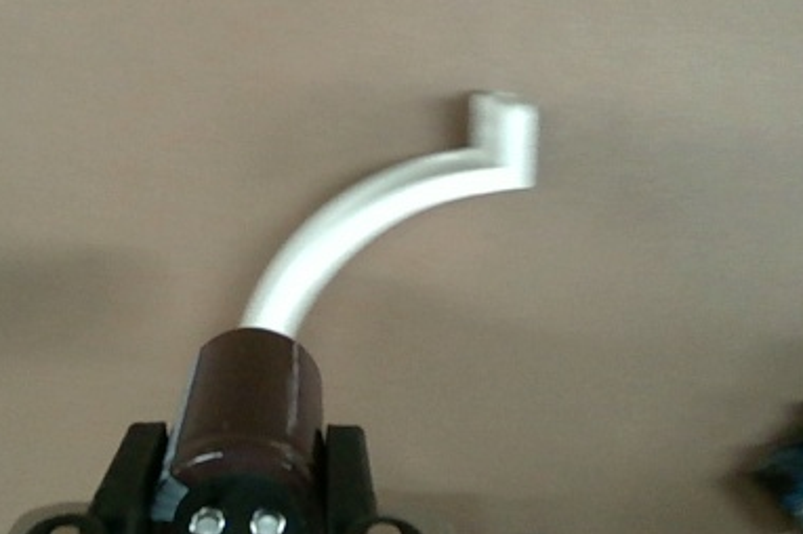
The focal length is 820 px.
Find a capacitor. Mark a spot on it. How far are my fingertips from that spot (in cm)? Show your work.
Where the fingertips would meet: at (243, 502), depth ~ 16.4 cm
Capacitor: at (238, 516), depth ~ 13.7 cm
Ahead = object depth - fingertip depth = 13.7 - 16.4 = -2.7 cm
Right of the fingertips ~ 0.1 cm
Down from the fingertips ~ -0.8 cm
Distance = sqrt(ahead**2 + right**2 + down**2) = sqrt((-2.7)**2 + 0.1**2 + (-0.8)**2) = 2.8 cm
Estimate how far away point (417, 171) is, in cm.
25.0
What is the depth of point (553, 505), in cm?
28.2
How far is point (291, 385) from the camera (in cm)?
16.0
